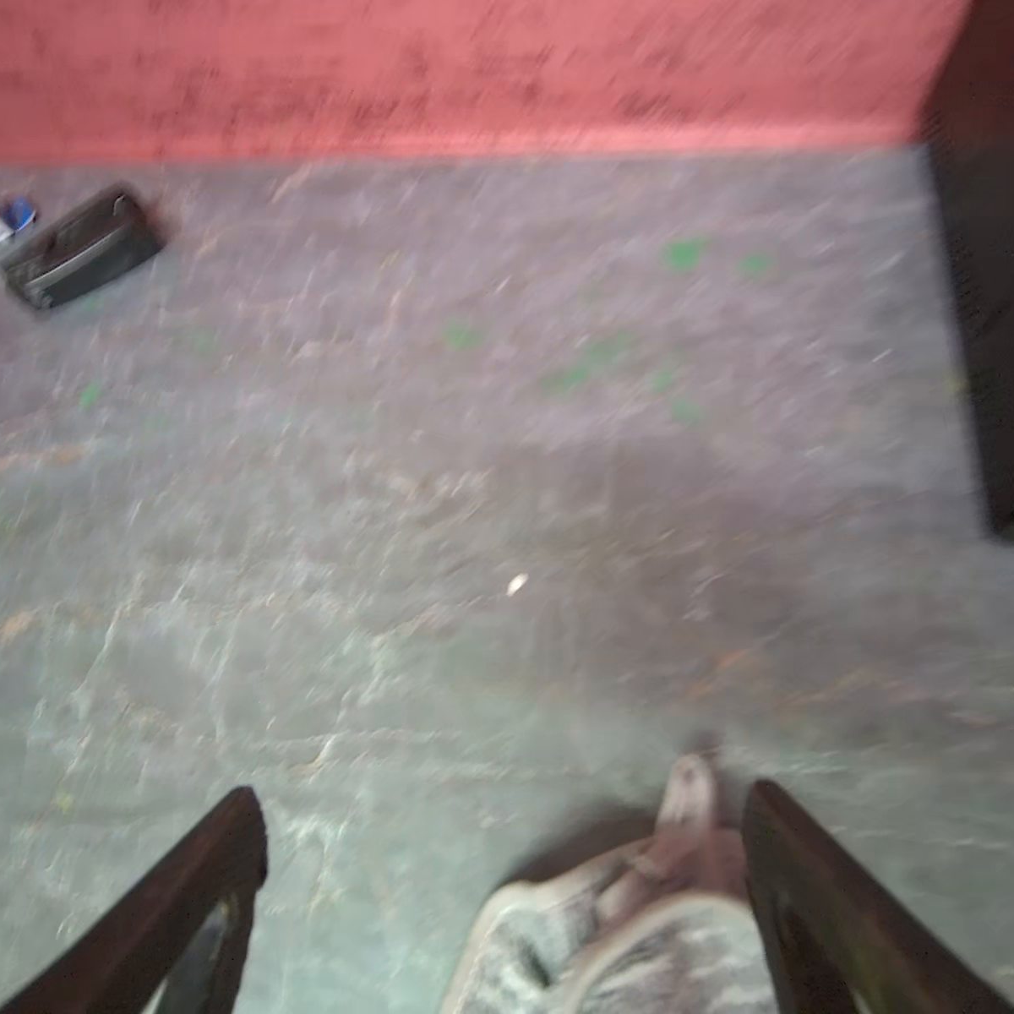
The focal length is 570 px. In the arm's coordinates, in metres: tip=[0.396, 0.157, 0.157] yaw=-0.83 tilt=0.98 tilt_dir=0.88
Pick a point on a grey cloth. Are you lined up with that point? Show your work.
Grey cloth: pixel (620, 922)
Going straight down, the gripper lands at: (576, 832)
Offset right in the picture ~ 0.015 m
Offset up in the picture ~ -0.023 m
Picture right, in the arm's axes = (cos(yaw), sin(yaw)) = (cos(-0.83), sin(-0.83)) = (0.675, -0.738)
Picture up, in the arm's axes = (-sin(yaw), cos(yaw)) = (0.738, 0.675)
Move = offset right * picture right + offset up * picture up = 0.015 * (0.675, -0.738) + (-0.023) * (0.738, 0.675) = (-0.007, -0.027) m
Target = tip + move = (0.396, 0.157) + (-0.007, -0.027) = (0.389, 0.130) m
Distance to move = sqrt((-0.007)**2 + (-0.027)**2) = 0.028 m
Lined up (within 0.02 m)? 0.028 >= 0.02, so no
